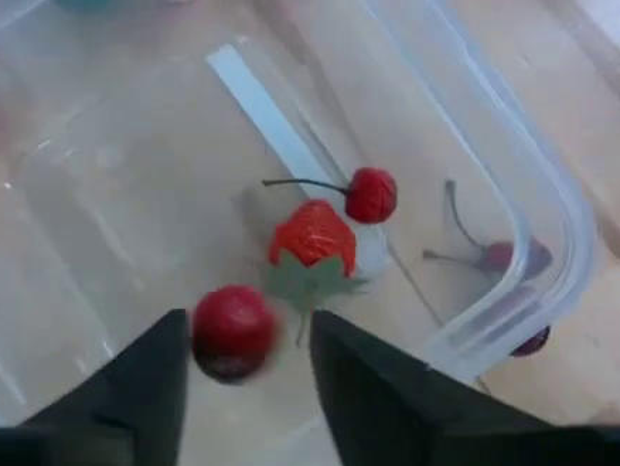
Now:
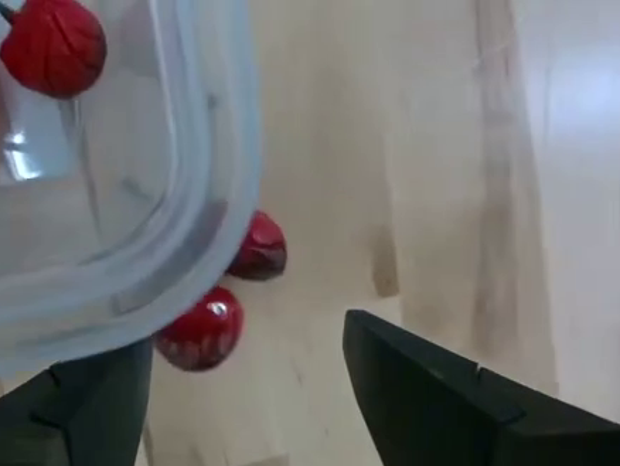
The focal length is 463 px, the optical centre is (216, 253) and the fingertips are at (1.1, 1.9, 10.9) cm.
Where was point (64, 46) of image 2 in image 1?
[387, 193]
